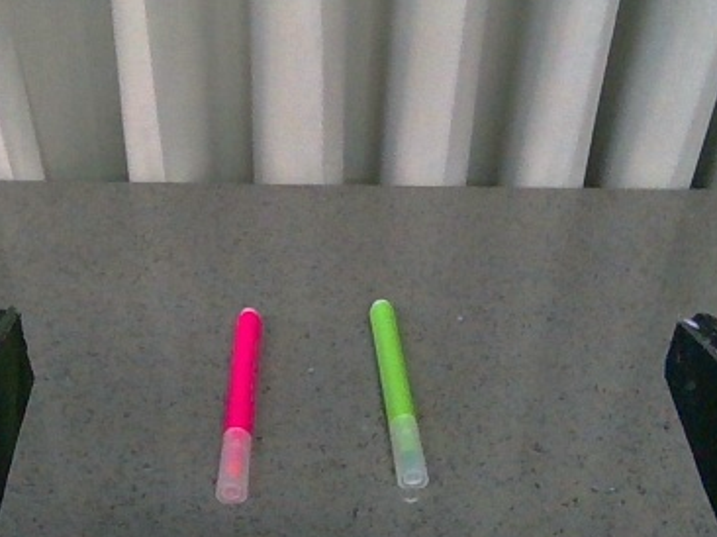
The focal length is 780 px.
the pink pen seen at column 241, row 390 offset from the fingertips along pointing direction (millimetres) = 235
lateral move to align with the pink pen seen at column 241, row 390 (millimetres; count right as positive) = -25
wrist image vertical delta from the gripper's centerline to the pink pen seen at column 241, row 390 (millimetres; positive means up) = -258
